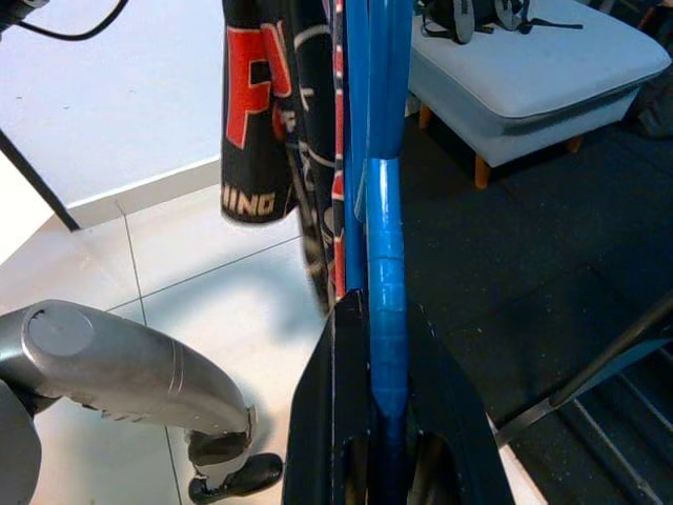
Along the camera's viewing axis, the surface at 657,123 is 1310 millimeters out.
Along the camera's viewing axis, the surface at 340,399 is 67 millimeters out.
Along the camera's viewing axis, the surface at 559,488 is 802 millimeters out.
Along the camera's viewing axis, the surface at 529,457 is 837 millimeters out.
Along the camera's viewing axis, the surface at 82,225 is 1324 millimeters out.
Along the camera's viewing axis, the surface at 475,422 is 67 millimeters out.
